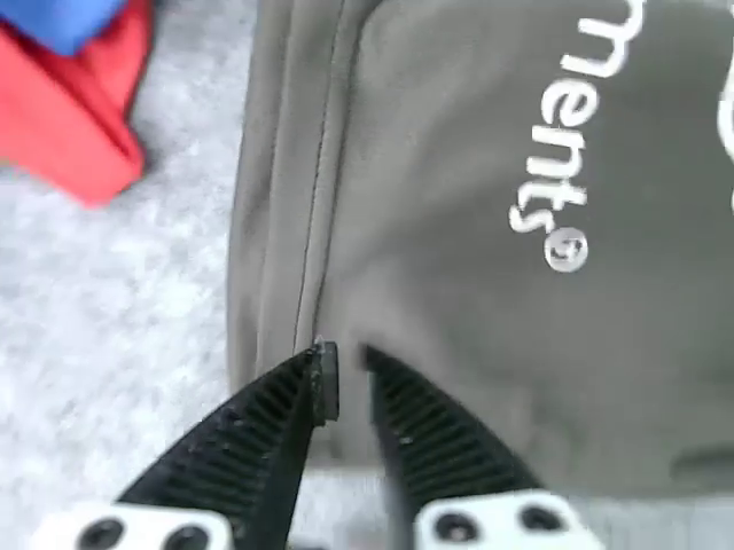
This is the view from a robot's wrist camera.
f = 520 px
Tell me the distance between pixel (633, 350) and the grey shirt at (459, 150).

It comes to 89 mm.

camera to the grey shirt at (459, 150) distance pls

The camera is 145 mm from the grey shirt at (459, 150).

Let me know the depth of pixel (219, 189).

Depth: 151 mm.

Tell me how far it is between pixel (473, 273) and pixel (615, 86).

Straight line: 63 mm.

I need to know which is nearer the camera, pixel (156, 507) or pixel (615, 86).

Pixel (156, 507) sits closer.

Guess how far pixel (299, 87) is from the lens.

Around 137 mm.

